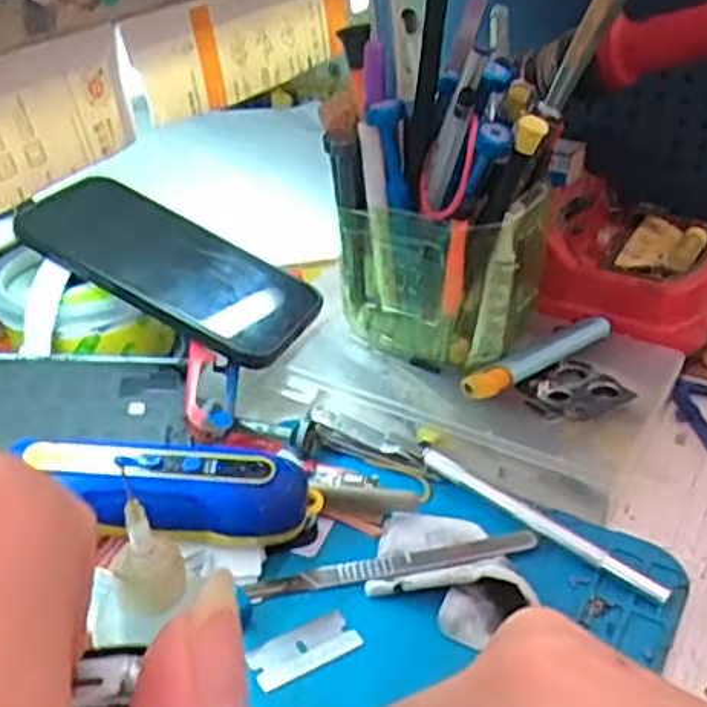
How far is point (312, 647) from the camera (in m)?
0.30
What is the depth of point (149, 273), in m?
0.42
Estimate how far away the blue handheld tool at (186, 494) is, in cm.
32.3
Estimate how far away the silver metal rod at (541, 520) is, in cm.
35.0
